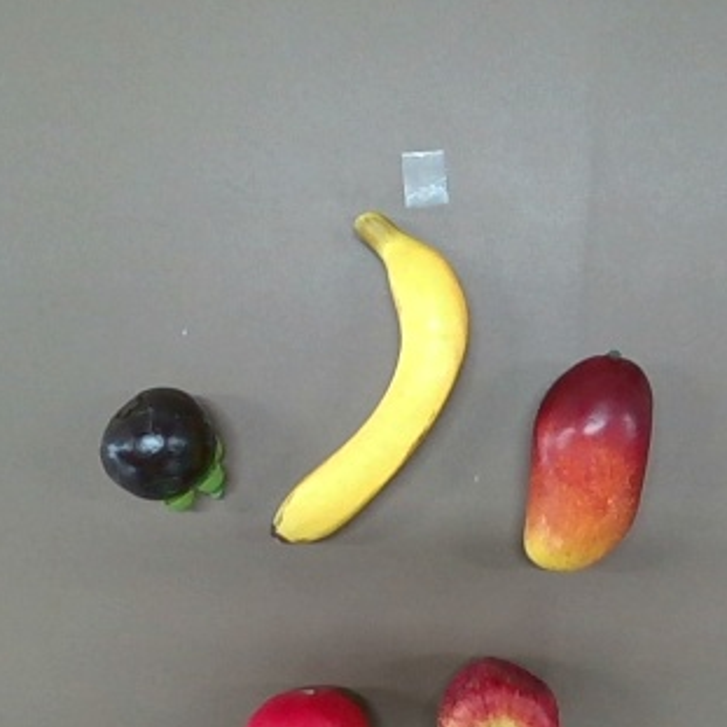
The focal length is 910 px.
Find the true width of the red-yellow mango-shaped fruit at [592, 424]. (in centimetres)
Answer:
~6.1 centimetres.
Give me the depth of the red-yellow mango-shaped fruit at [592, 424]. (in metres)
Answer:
~0.469 metres.
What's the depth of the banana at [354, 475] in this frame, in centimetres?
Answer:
~49.9 centimetres.
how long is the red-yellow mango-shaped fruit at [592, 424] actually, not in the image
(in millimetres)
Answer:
~114 millimetres.
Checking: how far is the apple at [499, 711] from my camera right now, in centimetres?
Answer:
~48.9 centimetres.
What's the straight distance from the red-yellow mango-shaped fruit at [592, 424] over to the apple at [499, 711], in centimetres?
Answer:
~16.2 centimetres.
